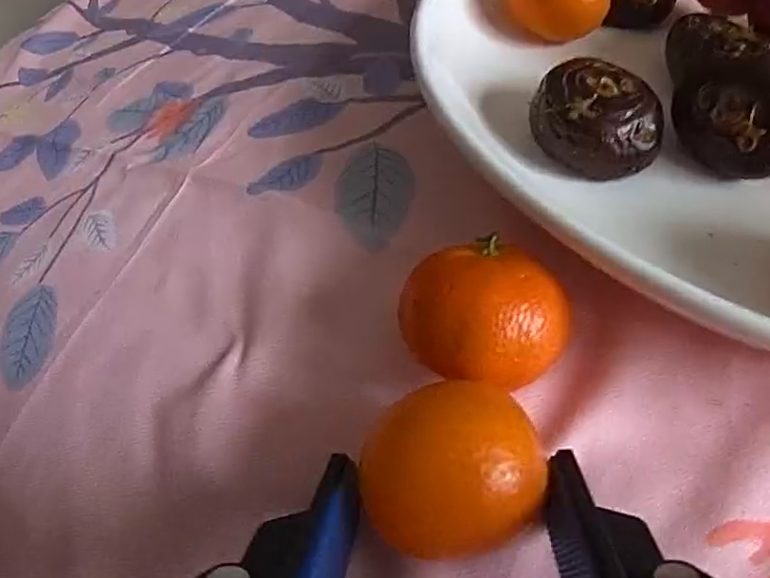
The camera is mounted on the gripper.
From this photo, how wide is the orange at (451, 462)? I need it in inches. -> 1.4 inches.
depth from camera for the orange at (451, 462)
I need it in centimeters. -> 10.0 centimeters.
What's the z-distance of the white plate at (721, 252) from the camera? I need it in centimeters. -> 14.4 centimeters.
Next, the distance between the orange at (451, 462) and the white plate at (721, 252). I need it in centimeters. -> 9.5 centimeters.
